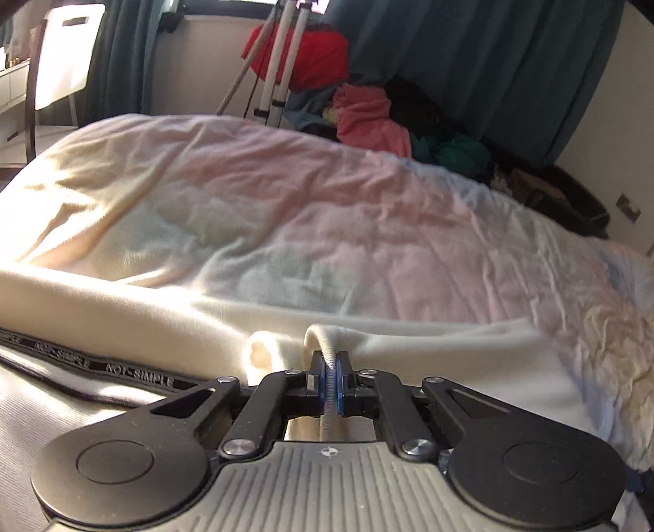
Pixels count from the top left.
Need depth of the spot at column 283, row 131 from the camera. roughly 39.4cm
Need depth of the spot at column 464, row 115 from the camera. roughly 130.3cm
Need depth of the spot at column 146, row 387 from the camera. roughly 13.3cm
Need depth of the spot at column 475, row 379 from the camera. roughly 19.7cm
Need depth of the spot at column 462, row 303 from the camera. roughly 30.3cm
Need depth of the spot at column 321, row 31 from the camera. roughly 80.3cm
How far away from the viewer does the spot at column 289, row 295 sit? roughly 24.2cm
need distance the spot at column 289, row 295 to the spot at column 475, row 379 roughly 15.7cm
